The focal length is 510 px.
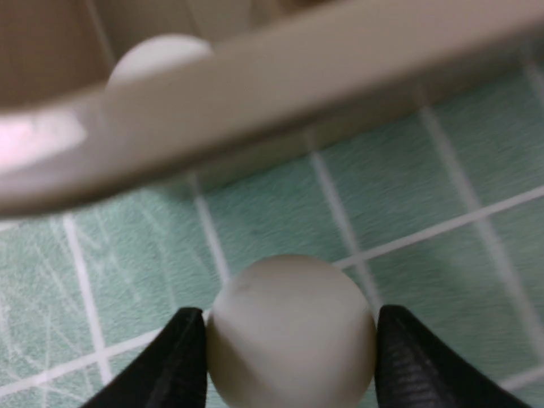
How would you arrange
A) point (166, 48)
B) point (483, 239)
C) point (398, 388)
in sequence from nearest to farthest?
point (398, 388), point (166, 48), point (483, 239)

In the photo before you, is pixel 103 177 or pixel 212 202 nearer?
pixel 103 177

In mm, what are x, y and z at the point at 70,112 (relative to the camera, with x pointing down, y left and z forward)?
(-12, 27, 68)

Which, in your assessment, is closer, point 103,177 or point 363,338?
point 103,177

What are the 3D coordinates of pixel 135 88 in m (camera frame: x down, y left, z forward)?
(-0.015, 0.018, 0.069)

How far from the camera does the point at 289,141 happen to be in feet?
0.45

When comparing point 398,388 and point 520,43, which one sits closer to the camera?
point 520,43

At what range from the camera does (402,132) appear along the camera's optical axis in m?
0.17

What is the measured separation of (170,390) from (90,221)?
8.7 centimetres

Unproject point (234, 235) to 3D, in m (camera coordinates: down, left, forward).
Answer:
(0.010, 0.011, 0.156)

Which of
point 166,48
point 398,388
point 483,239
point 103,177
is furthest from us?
point 483,239

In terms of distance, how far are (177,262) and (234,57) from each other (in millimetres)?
94

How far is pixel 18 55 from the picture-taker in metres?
0.12

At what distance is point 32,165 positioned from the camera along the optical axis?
0.217ft

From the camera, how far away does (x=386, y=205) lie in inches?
6.24

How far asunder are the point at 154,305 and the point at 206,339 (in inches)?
1.65

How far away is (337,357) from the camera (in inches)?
4.20

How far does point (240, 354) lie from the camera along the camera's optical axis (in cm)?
10.7

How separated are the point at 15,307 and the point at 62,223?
0.090 feet

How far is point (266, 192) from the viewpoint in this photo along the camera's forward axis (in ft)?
0.53

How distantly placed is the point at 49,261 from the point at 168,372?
84mm

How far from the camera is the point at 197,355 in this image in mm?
105

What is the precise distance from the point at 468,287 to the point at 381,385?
0.171ft
